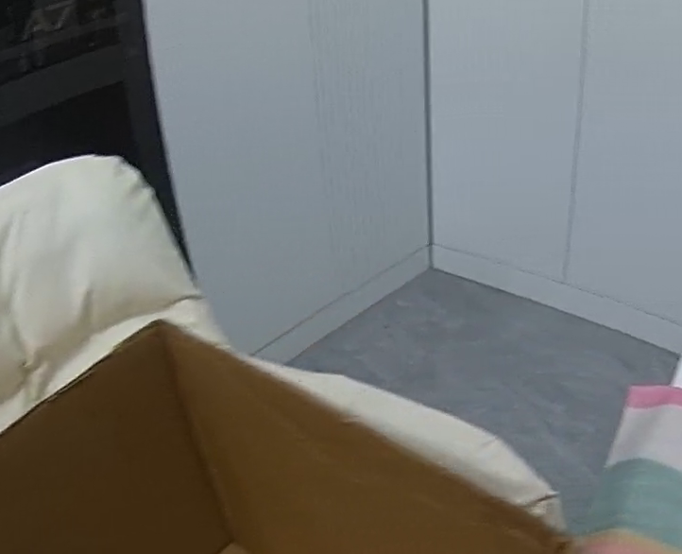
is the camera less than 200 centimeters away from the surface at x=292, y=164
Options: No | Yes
Yes

